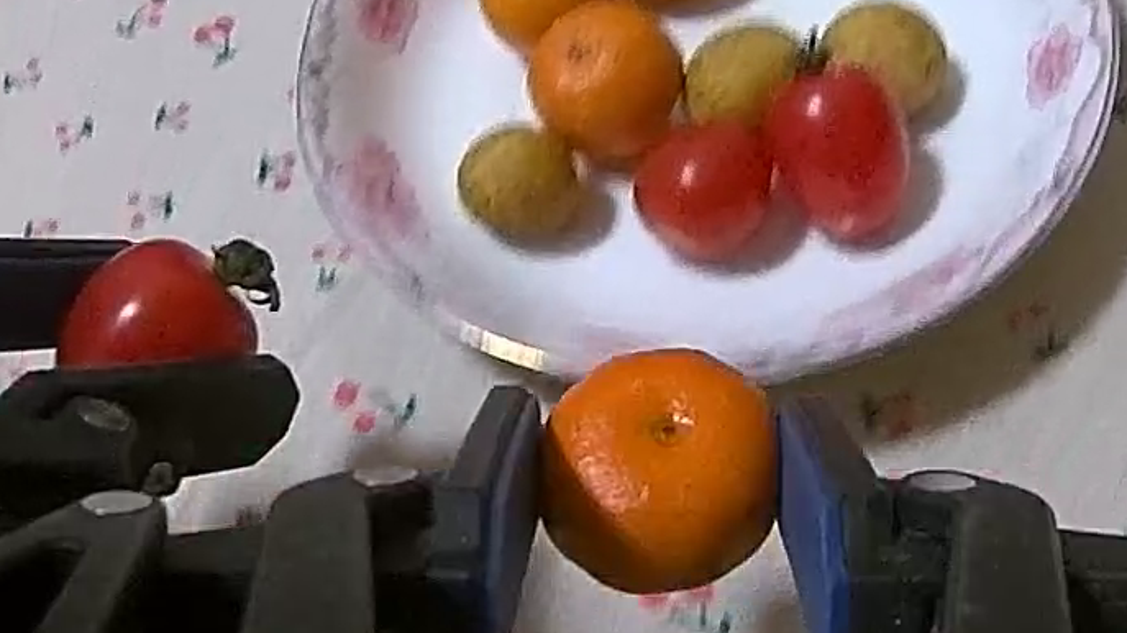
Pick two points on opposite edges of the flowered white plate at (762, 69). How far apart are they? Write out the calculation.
True size ≈ 18.2 cm
Endpoints: (302, 55), (1115, 80)
Size in the image = sqrt((1115 - 302)^2 + (80 - 55)^2) = 813 px
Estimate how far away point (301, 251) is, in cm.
28.3
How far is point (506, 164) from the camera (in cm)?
25.7
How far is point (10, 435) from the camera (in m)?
0.121
